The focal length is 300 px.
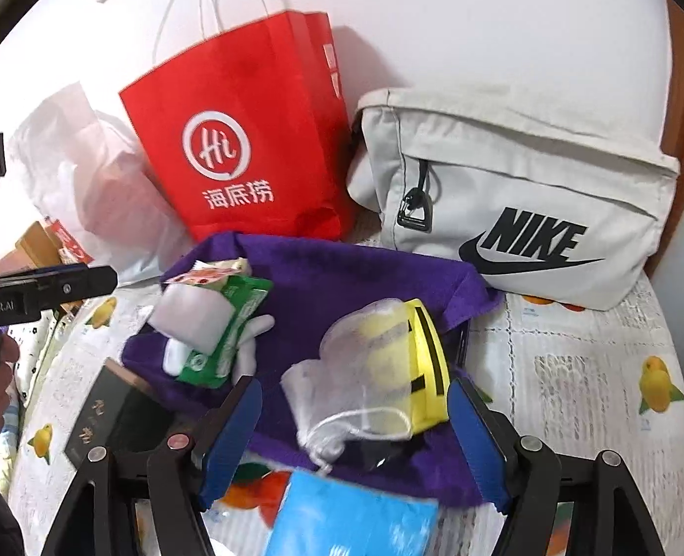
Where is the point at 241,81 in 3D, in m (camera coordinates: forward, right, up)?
(0.231, -0.095, 0.185)

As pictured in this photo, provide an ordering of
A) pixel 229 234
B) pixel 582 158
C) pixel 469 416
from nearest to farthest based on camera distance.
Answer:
pixel 469 416
pixel 582 158
pixel 229 234

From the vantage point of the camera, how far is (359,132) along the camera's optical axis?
0.310m

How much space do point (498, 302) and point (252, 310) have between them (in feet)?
0.772

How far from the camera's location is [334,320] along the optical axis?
0.290 m

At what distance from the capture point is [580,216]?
0.196 m

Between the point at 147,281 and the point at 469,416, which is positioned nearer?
the point at 469,416

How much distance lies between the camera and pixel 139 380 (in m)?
0.212

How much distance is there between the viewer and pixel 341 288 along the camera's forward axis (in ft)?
1.037

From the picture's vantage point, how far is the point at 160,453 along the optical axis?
0.061 m

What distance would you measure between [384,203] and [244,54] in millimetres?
203

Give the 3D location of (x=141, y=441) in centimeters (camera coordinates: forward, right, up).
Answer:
(20.1, -18.5, -14.2)

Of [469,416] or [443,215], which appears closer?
[469,416]

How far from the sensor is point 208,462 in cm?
6.2

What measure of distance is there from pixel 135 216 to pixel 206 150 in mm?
154

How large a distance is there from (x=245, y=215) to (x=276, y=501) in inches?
12.06

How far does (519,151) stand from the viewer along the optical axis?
203mm

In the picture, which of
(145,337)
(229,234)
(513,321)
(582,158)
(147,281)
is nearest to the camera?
(582,158)

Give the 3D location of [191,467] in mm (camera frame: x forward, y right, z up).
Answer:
(61, -40, -49)

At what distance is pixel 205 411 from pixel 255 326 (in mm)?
94

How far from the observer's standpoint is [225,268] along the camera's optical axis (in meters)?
0.315

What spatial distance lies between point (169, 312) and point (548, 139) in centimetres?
36.0

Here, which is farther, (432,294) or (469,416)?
(432,294)
